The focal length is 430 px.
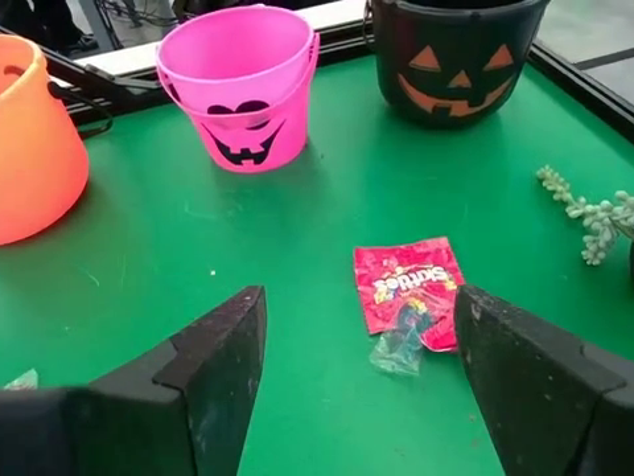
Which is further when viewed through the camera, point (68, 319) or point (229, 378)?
point (68, 319)

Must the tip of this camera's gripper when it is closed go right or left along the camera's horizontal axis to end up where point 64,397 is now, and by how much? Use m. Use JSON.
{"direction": "left", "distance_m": 0.032}

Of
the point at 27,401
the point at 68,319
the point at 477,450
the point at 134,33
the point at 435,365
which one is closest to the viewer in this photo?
the point at 27,401

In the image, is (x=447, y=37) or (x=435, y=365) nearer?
(x=435, y=365)

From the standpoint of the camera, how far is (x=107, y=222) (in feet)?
1.38

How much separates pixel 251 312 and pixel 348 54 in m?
0.57

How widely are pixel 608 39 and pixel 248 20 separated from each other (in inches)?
99.64

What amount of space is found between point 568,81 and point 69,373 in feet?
1.91

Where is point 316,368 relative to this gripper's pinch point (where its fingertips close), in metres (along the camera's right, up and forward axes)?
(-0.012, -0.076, 0.200)

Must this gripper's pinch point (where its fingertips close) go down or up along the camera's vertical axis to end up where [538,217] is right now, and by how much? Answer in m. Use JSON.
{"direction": "up", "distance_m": 0.036}

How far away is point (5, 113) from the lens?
0.33 m

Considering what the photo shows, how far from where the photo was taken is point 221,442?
0.07m

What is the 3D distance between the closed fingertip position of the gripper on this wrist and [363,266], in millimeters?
251

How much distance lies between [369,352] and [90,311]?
9.14 inches

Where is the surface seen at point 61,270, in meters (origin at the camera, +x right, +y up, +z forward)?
(-0.232, -0.029, 0.387)

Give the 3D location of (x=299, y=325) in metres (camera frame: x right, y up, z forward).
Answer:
(-0.014, -0.068, 0.332)

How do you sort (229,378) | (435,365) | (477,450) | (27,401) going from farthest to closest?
(435,365)
(477,450)
(229,378)
(27,401)

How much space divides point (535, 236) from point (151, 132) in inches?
16.99

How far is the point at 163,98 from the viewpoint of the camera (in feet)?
1.79

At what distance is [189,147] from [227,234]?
0.483ft

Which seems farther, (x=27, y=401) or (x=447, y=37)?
(x=447, y=37)

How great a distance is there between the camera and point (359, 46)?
1.925ft

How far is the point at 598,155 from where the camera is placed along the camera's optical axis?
0.42 metres

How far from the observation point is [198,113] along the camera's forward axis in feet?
1.26

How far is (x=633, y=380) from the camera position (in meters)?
0.06

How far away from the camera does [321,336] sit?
325 mm

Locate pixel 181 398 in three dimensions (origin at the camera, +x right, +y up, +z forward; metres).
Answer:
(-0.018, -0.021, 0.057)
